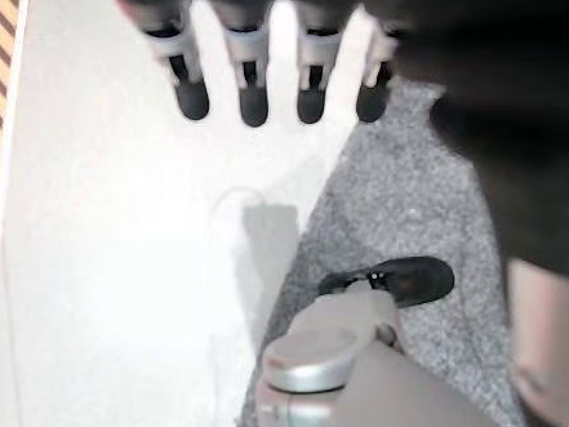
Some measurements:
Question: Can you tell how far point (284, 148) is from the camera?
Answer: Roughly 66.7 centimetres from the viewpoint.

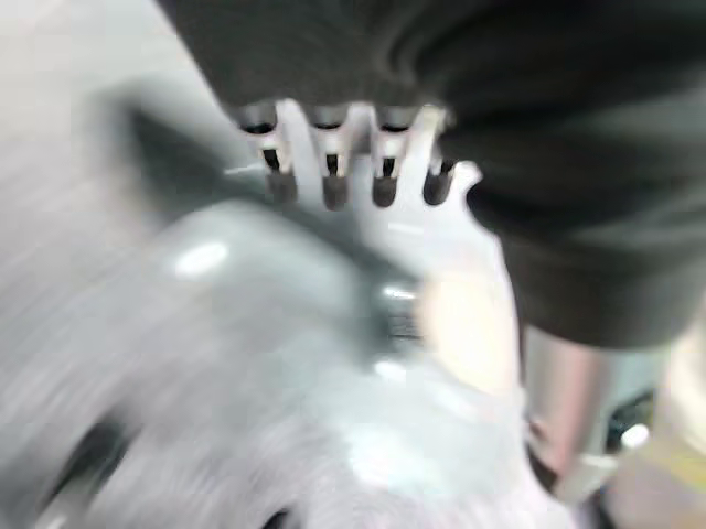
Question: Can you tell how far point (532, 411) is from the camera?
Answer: Roughly 20.5 centimetres from the viewpoint.

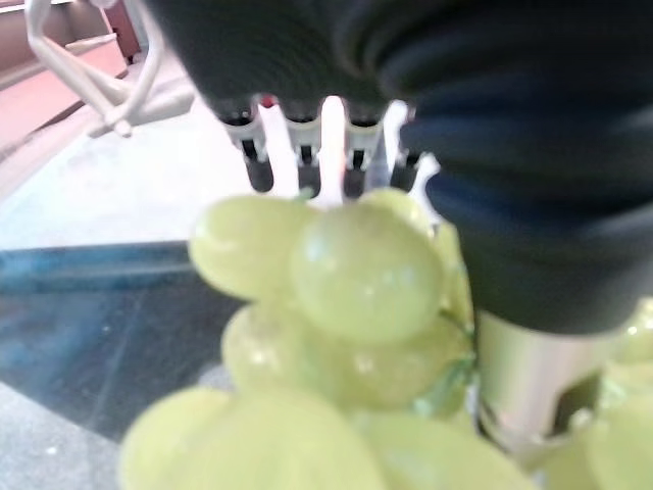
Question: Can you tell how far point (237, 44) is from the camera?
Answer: Roughly 6.9 centimetres from the viewpoint.

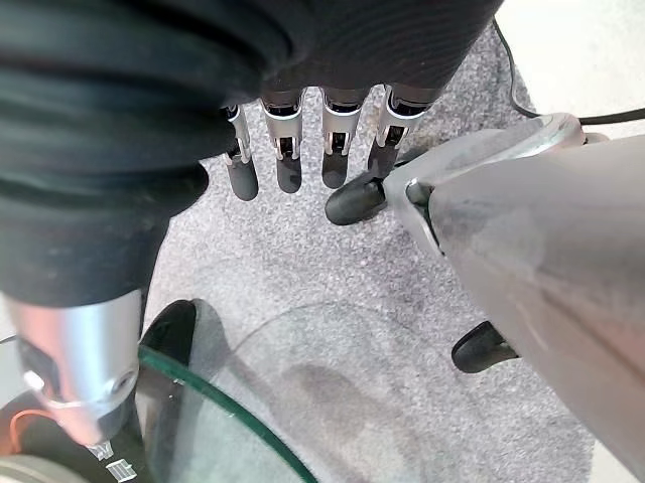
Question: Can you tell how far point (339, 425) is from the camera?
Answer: Roughly 70.9 centimetres from the viewpoint.

